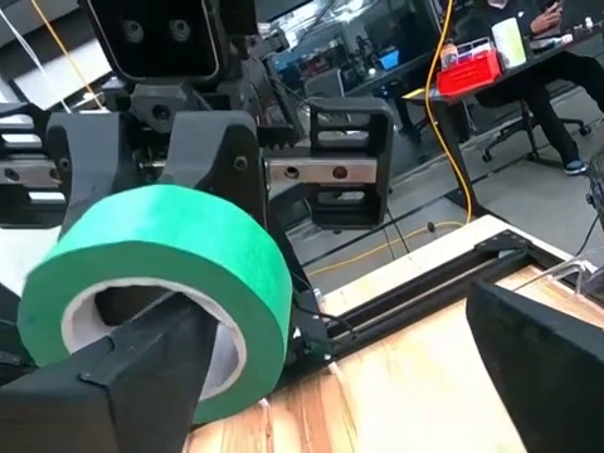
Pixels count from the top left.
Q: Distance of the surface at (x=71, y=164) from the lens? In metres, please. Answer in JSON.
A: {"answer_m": 0.159}
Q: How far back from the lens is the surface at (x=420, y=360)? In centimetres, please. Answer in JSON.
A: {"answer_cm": 49.9}
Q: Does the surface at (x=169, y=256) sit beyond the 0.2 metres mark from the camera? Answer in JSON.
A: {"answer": false}
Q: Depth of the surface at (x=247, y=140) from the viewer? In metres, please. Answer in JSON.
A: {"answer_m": 0.148}
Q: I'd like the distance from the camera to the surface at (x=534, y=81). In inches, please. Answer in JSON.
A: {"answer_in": 95.4}
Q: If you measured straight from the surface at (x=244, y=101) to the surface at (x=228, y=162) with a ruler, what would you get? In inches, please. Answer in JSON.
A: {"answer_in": 1.8}
